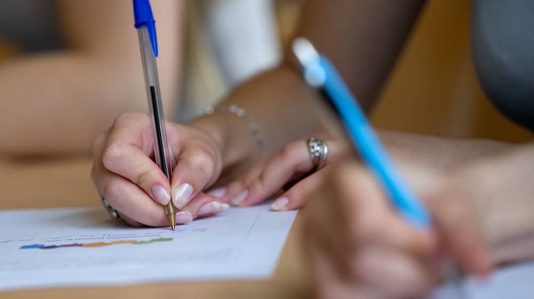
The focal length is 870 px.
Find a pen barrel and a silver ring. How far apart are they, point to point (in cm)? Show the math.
Pen barrel: pixel (154, 102), depth ≈ 46.4 cm
Silver ring: pixel (317, 152), depth ≈ 49.3 cm
Gap in the image plane ≈ 9.2 cm
Depth gap = 49.3 - 46.4 = 2.9 cm
Total distance = √(gap in the image plane² + depth gap²) = √(9.2² + 2.9²) = 9.6 cm
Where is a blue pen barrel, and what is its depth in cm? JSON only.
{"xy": [372, 147], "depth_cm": 30.5}
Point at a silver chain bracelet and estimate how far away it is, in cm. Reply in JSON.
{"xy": [243, 117], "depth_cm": 59.5}
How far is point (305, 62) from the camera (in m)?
0.304
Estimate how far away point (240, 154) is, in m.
0.561
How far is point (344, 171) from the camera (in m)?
0.310
